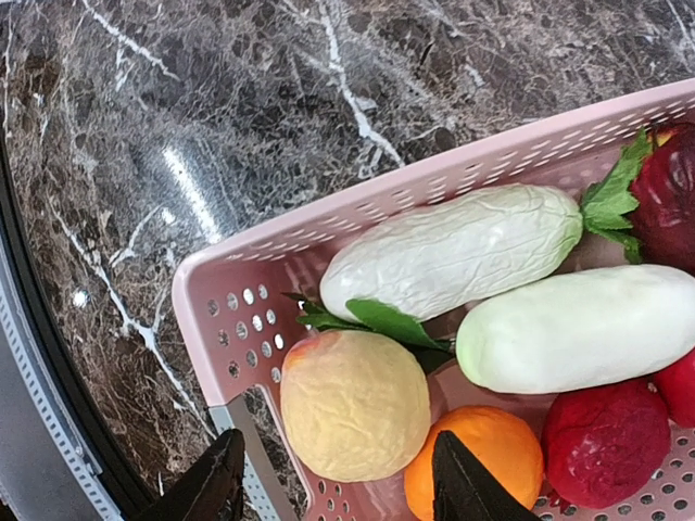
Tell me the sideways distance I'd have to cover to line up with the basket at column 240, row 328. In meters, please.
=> 0.046 meters left
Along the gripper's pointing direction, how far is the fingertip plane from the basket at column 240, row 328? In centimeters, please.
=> Approx. 7.7 centimeters
